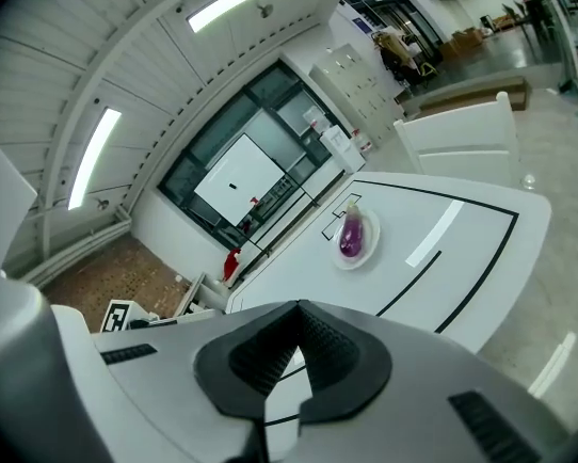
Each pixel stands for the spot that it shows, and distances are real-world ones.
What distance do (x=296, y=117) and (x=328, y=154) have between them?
37.00 inches

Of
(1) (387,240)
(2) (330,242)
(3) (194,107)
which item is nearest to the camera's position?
(1) (387,240)

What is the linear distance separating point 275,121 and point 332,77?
1.259m

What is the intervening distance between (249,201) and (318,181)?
1356 millimetres

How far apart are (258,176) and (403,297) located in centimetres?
237.2

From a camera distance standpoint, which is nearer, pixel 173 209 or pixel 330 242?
pixel 330 242

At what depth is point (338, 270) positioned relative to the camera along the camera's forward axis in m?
0.291

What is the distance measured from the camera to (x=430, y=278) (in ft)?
0.495

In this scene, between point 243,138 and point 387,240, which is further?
point 243,138

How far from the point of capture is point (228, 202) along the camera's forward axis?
2343 mm

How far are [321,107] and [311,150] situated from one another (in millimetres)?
900

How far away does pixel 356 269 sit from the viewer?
25.9cm

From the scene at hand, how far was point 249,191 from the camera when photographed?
2.335 meters

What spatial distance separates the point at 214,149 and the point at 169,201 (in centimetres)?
128.6

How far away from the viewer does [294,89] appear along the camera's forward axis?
2.445 metres

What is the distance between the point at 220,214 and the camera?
239.7cm

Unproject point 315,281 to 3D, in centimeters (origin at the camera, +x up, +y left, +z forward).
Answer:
(-10.3, -5.3, 32.2)

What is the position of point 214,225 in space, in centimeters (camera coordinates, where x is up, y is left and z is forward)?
(10.9, 148.0, 309.1)

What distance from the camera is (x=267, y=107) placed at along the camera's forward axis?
8.303 feet

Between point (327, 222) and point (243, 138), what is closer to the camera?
point (327, 222)

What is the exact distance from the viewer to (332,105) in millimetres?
2392

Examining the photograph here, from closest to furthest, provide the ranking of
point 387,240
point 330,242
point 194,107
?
point 387,240
point 330,242
point 194,107

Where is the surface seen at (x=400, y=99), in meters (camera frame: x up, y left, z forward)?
(2.470, -2.048, 2.060)
